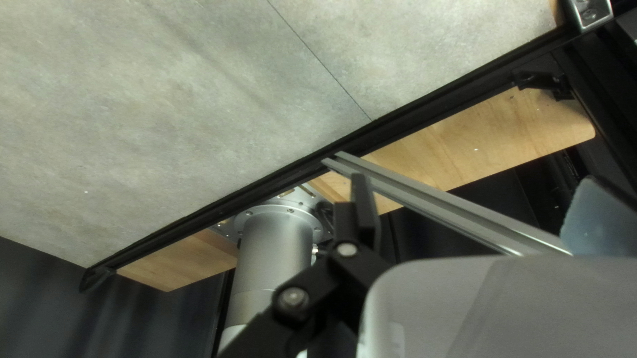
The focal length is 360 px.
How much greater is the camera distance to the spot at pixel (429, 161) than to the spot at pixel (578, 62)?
13.9cm
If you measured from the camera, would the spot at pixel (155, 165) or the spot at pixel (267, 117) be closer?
The spot at pixel (267, 117)
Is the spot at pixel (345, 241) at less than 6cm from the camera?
No
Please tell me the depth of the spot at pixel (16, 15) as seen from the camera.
27.6cm
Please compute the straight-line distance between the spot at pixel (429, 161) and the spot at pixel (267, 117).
17.8cm
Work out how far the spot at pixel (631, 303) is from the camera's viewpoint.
6.9cm
